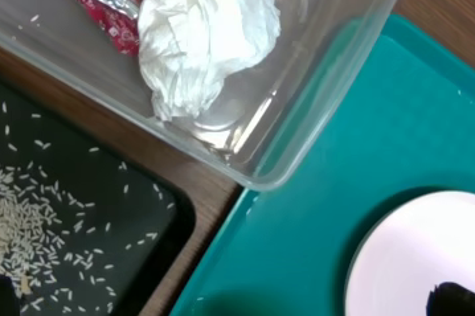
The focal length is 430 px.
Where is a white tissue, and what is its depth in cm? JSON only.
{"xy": [211, 13], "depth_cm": 29.4}
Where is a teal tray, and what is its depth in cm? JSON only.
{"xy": [428, 132], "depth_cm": 38.5}
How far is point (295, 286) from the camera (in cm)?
36.9
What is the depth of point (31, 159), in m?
0.321
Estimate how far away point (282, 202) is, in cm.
36.3
